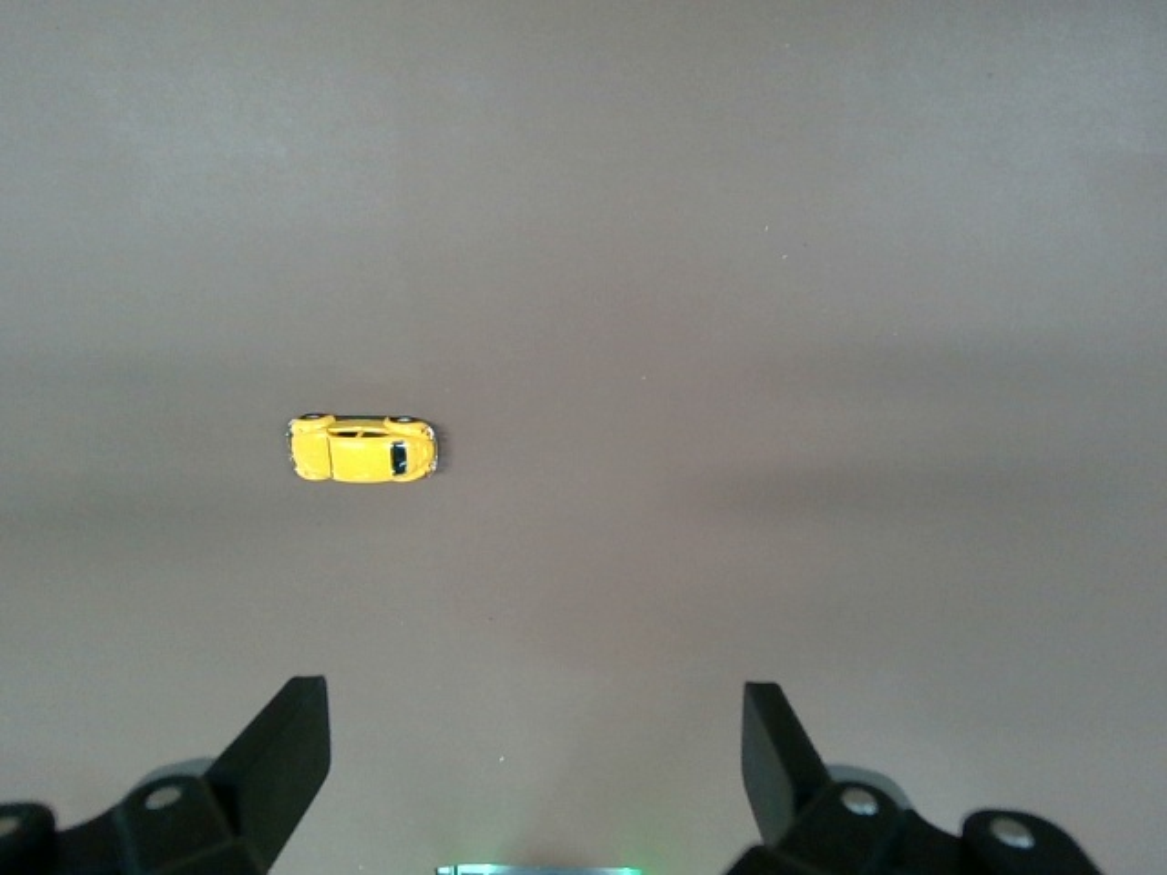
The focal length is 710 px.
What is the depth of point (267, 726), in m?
0.132
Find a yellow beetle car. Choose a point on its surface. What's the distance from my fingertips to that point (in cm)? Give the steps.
Where the fingertips would meet: pixel (541, 697), depth ≈ 16.4 cm
Yellow beetle car: pixel (334, 447), depth ≈ 50.5 cm
Forward = object depth - fingertip depth = 50.5 - 16.4 = 34.1 cm
Right of the fingertips ≈ -17.1 cm
Down from the fingertips ≈ -5.5 cm
Total distance = √(forward² + right² + down²) = √(34.1² + (-17.1)² + (-5.5)²) = 38.5 cm
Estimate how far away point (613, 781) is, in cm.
62.6
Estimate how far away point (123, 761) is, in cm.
63.0
